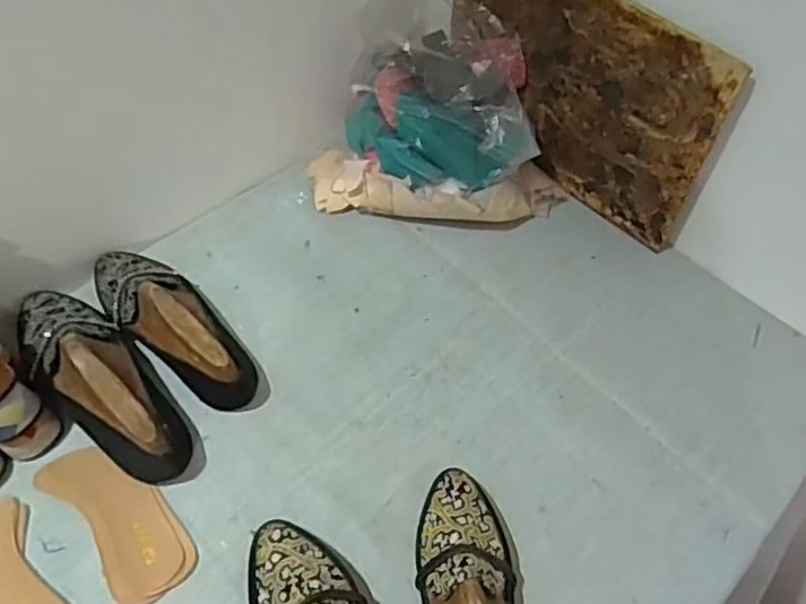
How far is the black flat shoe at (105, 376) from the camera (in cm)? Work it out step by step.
Edges: (19, 304), (192, 460)
Real size across the line of sight ≈ 22.0 cm
Size in the image = √((192 − 19)² + (460 − 304)²) = 233 px
Focal length ≈ 650 px
Depth = focal length × real size / size in the image = 650 × 22.0 / 233 = 61.4 cm
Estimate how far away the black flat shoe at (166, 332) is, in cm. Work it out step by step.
Edges: (100, 255), (257, 396)
Real size across the line of sight ≈ 21.4 cm
Size in the image = √((257 − 100)² + (396 − 255)²) = 211 px
Depth = focal length × real size / size in the image = 650 × 21.4 / 211 = 65.9 cm
